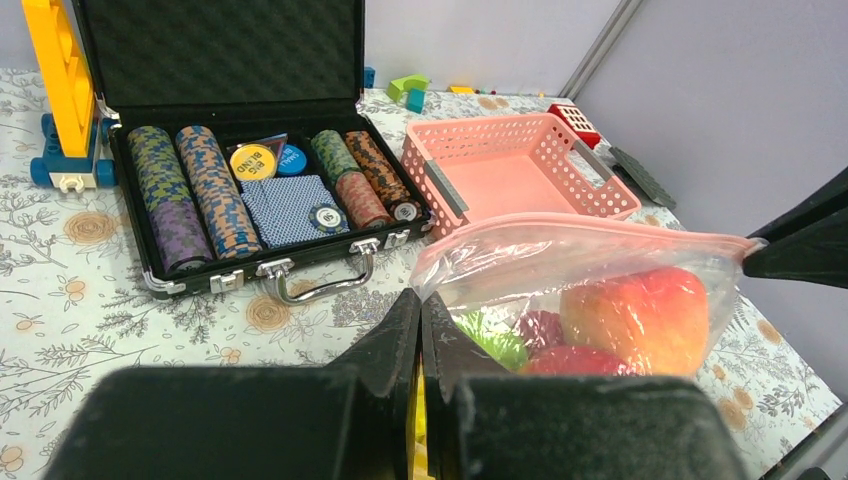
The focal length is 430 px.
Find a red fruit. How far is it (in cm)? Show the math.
Position in the image: (537, 327)
Endpoints: (531, 311), (547, 348)
Size in pixels = √((547 - 531)² + (348 - 311)²) = 40 px
Physical size ≈ 2.1 cm
Depth = focal length × physical size / size in pixels = 430 × 2.1 / 40 = 22.6 cm
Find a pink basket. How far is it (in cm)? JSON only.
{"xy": [487, 164], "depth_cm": 67.9}
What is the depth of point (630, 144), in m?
0.885
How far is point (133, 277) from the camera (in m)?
0.383
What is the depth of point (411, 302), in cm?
12.7
